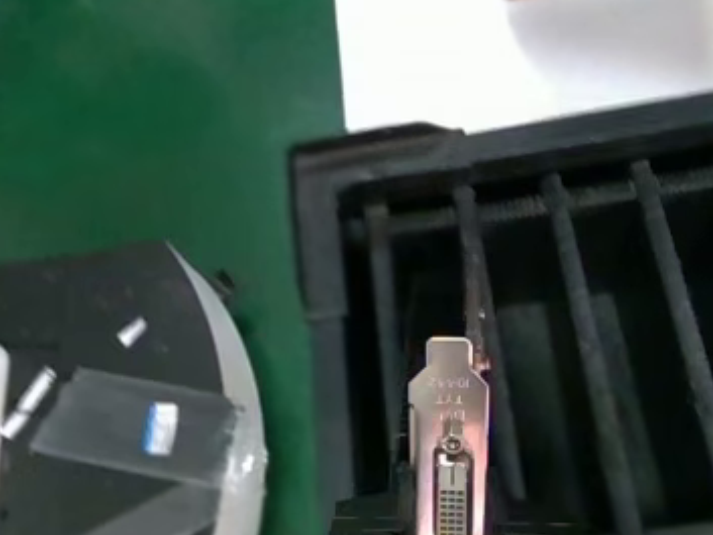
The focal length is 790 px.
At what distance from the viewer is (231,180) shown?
1358 mm

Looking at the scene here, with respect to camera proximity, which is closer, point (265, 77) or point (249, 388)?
point (249, 388)

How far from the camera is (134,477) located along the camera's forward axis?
3.037 feet

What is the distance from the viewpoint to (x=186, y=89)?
1448mm

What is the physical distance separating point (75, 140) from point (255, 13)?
40.7 centimetres

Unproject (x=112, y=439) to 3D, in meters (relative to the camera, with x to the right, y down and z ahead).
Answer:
(-0.279, 0.196, 0.946)

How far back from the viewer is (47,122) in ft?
4.854

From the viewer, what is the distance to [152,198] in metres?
1.376

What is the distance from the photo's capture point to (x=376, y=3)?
1.837 feet

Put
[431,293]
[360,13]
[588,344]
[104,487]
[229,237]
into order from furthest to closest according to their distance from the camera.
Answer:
[229,237], [104,487], [360,13], [431,293], [588,344]

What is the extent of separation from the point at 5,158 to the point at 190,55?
385mm

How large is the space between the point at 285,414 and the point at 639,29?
83.1cm

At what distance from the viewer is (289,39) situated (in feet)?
4.750

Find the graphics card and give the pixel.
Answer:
(451, 487)

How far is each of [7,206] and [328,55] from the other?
0.629 metres

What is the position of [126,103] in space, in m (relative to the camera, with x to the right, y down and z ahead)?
(-0.423, -0.302, 1.462)

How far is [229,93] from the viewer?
1426 mm

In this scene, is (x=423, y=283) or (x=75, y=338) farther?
(x=75, y=338)
